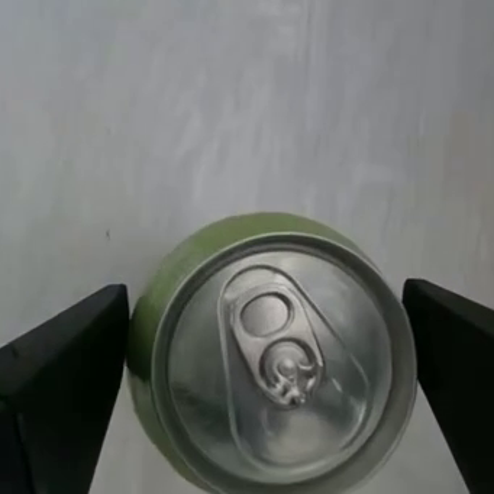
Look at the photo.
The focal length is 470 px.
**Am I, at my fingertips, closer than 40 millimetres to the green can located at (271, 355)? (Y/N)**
Y

